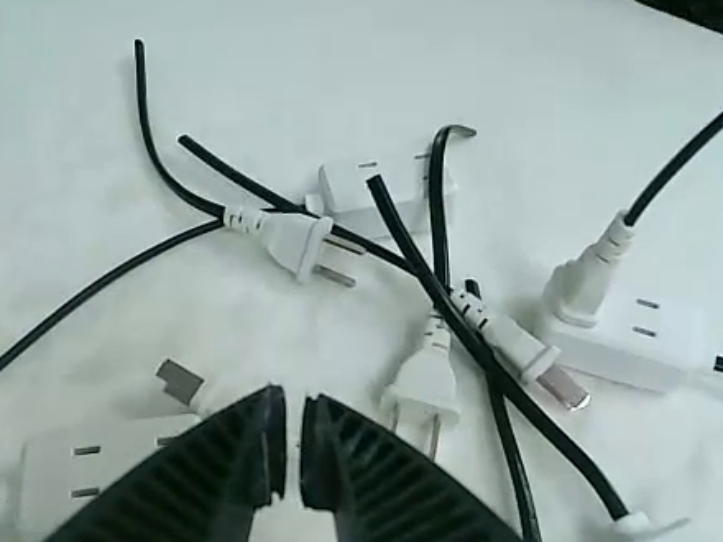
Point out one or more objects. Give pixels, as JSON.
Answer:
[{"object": "white socket block", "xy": [97, 468]}]

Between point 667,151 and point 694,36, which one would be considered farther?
point 694,36

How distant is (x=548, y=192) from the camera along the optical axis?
0.305 metres

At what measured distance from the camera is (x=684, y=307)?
26.1cm

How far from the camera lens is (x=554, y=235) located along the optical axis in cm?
28.9

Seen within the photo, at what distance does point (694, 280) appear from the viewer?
0.922 ft

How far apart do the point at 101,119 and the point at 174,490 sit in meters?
0.248

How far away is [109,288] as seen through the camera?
0.252 m

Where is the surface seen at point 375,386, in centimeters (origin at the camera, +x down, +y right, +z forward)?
(3.7, 0.4, 23.6)

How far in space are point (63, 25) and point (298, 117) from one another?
0.130 metres

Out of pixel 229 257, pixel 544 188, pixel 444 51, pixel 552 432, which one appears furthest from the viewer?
pixel 444 51

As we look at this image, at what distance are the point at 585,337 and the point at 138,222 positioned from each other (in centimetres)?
16.3

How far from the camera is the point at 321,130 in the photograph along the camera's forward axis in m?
0.318

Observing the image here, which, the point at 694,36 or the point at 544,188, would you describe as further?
the point at 694,36

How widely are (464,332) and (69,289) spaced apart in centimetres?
13.4

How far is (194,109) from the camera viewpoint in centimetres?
32.1

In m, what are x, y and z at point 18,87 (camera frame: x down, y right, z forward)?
(-0.080, -0.150, 0.321)

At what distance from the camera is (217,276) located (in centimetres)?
26.0
